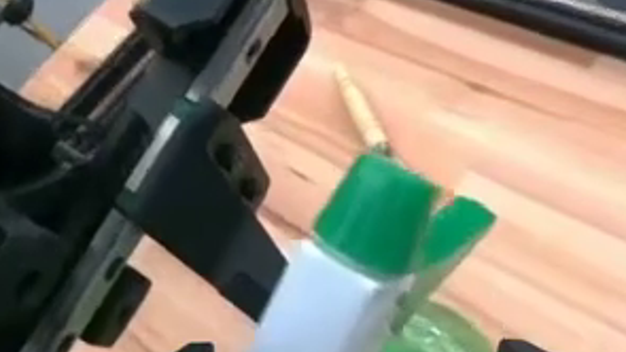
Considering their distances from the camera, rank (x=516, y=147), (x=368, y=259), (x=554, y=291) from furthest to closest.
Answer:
1. (x=516, y=147)
2. (x=554, y=291)
3. (x=368, y=259)

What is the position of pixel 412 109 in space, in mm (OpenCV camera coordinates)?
(81, -53, 570)

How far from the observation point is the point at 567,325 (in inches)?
16.82

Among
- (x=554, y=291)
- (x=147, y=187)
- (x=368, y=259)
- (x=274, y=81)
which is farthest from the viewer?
(x=554, y=291)

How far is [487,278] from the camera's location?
464mm

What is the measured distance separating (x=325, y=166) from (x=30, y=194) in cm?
43.9

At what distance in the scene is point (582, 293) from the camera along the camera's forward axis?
17.16 inches

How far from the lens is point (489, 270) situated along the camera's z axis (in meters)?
0.47

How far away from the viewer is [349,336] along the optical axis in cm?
9.5

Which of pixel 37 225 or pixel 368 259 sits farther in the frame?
pixel 37 225

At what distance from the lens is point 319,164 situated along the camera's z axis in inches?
22.51

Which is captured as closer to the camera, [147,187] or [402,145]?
[147,187]

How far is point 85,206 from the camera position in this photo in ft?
0.47

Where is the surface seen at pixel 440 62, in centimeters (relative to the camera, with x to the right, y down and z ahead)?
(10.6, -9.3, 58.7)

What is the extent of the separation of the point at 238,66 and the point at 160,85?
0.066 ft

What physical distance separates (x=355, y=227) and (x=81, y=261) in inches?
3.06

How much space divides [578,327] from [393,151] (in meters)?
0.20

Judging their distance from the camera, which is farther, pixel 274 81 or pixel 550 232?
pixel 550 232

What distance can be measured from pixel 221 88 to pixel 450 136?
40.3 cm

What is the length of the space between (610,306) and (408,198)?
0.38 meters

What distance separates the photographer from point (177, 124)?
0.453ft

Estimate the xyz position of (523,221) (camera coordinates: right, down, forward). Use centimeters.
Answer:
(14.5, 3.2, 47.8)

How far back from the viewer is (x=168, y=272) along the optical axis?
56.2 cm
